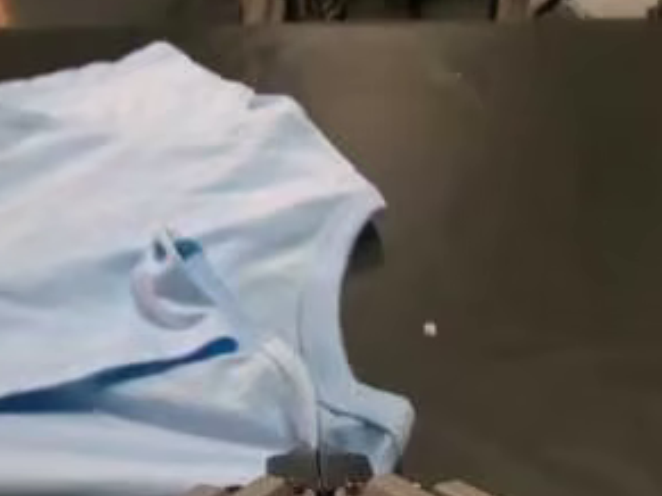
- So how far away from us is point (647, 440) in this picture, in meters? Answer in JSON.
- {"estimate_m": 0.258}
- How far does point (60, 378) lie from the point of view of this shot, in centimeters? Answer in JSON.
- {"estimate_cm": 25.4}
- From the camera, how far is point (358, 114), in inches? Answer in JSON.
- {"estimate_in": 18.5}
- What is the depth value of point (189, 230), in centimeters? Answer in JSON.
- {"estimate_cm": 32.1}
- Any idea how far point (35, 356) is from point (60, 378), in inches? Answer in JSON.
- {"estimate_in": 0.7}
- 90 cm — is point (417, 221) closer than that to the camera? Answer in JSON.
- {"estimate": true}
